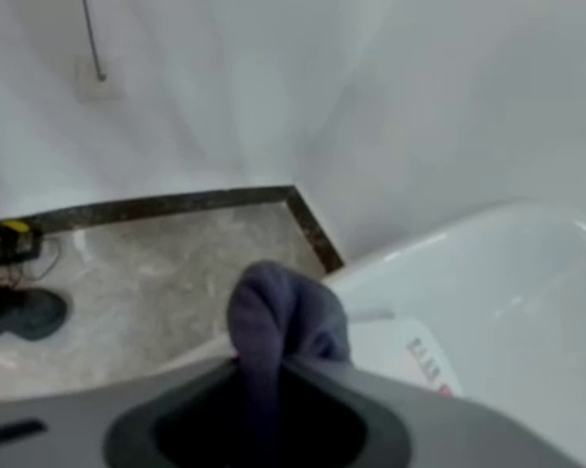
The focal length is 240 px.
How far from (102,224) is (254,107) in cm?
51.2

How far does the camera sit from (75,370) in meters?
0.326

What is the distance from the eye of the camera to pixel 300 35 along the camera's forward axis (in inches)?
16.94

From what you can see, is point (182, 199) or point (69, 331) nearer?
point (69, 331)

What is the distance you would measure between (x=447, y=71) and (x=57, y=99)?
2.513 ft

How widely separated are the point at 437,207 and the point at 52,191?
888 millimetres

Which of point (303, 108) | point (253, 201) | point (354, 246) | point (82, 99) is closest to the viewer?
point (82, 99)

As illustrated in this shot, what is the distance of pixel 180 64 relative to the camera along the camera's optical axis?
1.201ft

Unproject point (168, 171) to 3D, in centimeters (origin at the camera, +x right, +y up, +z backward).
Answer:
(-31.2, 16.3, -54.0)

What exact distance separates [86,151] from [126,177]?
11.7cm

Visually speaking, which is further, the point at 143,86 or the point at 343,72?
the point at 343,72

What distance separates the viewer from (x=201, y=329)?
511mm

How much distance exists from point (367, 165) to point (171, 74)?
507mm

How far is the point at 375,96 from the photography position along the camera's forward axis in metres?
0.551

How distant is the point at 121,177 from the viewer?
0.476 metres

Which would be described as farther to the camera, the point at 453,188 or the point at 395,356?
the point at 453,188

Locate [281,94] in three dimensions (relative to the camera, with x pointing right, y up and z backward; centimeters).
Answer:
(-2.2, 34.1, -53.5)

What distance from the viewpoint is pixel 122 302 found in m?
0.455

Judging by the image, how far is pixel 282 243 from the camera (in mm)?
777

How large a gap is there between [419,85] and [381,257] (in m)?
0.500

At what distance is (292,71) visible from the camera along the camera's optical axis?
1.631 ft

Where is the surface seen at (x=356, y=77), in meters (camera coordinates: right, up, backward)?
(0.179, 0.418, -0.573)

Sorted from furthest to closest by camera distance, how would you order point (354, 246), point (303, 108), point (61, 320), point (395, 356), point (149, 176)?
1. point (354, 246)
2. point (303, 108)
3. point (149, 176)
4. point (61, 320)
5. point (395, 356)
